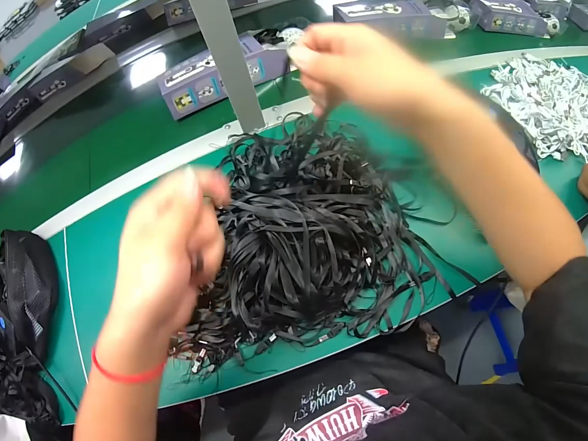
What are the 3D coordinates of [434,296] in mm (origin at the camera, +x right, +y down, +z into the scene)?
(184, 98, 382)

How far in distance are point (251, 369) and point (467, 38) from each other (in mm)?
808

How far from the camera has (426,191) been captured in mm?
441

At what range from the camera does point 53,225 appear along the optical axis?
1.579 ft

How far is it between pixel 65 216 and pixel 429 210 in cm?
62.0

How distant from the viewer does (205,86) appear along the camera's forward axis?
0.506m

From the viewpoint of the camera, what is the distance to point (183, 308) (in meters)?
0.225

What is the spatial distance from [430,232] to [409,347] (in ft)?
0.713

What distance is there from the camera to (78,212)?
1.562ft

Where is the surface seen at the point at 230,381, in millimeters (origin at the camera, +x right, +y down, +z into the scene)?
(-82, 205, 366)

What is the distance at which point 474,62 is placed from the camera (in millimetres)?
500

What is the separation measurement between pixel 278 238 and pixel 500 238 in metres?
0.248

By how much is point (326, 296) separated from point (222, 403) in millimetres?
378

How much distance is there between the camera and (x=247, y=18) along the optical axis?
41.51 inches

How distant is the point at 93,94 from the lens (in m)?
0.644

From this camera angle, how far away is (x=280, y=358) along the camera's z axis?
1.222 ft

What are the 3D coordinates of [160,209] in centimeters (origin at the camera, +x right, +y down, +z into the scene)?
(-9.3, -0.8, 20.9)
